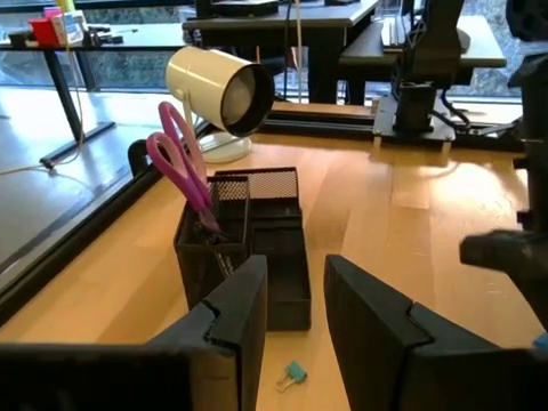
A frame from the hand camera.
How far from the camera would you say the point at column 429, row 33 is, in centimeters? about 51.2 centimeters
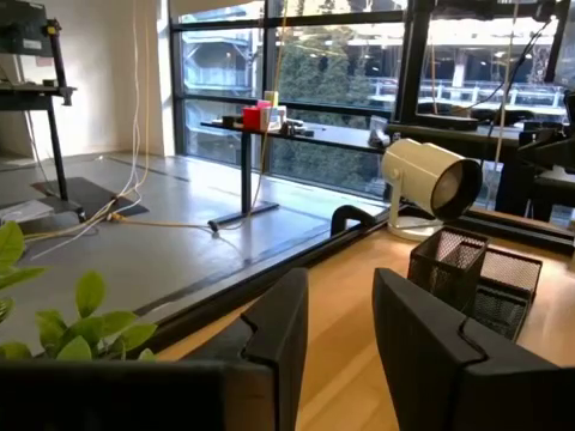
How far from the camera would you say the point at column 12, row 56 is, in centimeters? about 271.2 centimeters
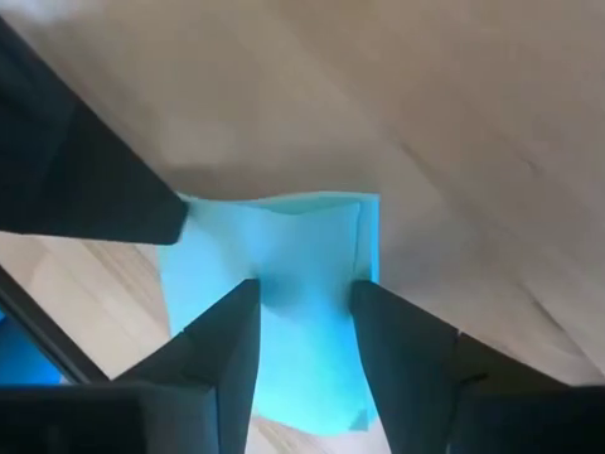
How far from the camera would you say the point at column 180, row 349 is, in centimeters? about 6.4 centimeters
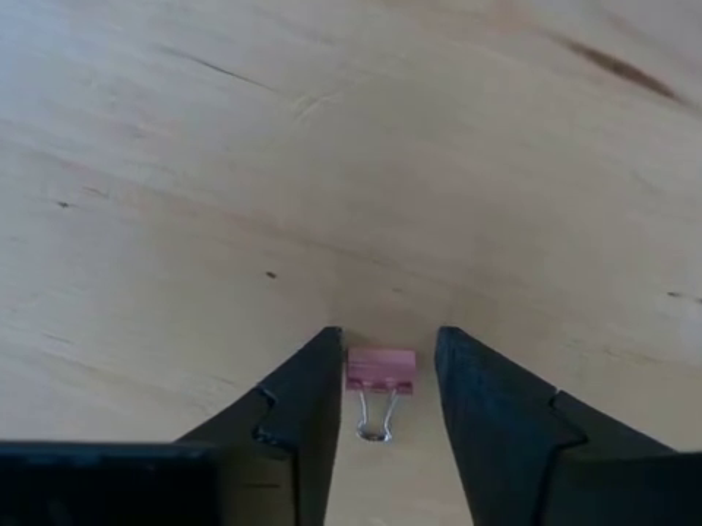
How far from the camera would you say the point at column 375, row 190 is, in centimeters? about 8.5 centimeters
